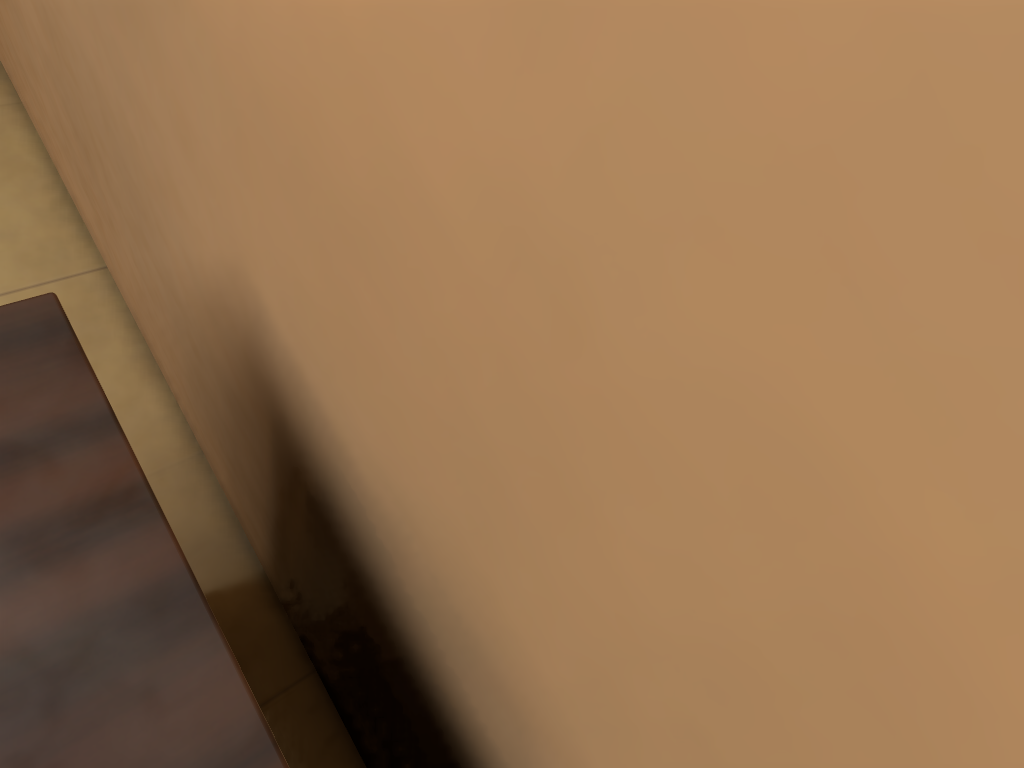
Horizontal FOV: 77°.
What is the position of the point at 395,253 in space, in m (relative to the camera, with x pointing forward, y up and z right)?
(0.233, 0.047, -0.042)

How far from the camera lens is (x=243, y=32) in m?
0.27

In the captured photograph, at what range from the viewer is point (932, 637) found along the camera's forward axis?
120mm

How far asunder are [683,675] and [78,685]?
0.22 metres

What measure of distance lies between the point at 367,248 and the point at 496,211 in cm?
9.2

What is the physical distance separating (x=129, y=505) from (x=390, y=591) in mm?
198

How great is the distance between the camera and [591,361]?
6.62 inches

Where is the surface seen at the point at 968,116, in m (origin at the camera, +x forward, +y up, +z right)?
(0.085, 0.035, 0.060)

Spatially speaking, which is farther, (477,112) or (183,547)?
(183,547)

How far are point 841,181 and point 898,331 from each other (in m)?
0.03

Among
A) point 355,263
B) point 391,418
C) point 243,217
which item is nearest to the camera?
point 355,263

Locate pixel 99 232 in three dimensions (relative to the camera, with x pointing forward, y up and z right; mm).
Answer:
(1036, 244, -664)

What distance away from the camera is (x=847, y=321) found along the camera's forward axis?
0.359 feet

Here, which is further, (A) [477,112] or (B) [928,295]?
(A) [477,112]

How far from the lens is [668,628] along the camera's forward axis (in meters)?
0.19

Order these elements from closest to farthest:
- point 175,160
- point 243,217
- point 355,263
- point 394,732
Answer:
point 355,263 < point 243,217 < point 175,160 < point 394,732

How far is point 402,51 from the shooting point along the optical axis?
0.595ft

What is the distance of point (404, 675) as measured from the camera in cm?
50.2

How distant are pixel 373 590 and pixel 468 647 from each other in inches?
5.91

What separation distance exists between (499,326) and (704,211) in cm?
8.6

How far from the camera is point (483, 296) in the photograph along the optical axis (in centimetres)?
19.8

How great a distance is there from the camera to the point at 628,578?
19.4 cm

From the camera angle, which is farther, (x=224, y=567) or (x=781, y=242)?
(x=224, y=567)
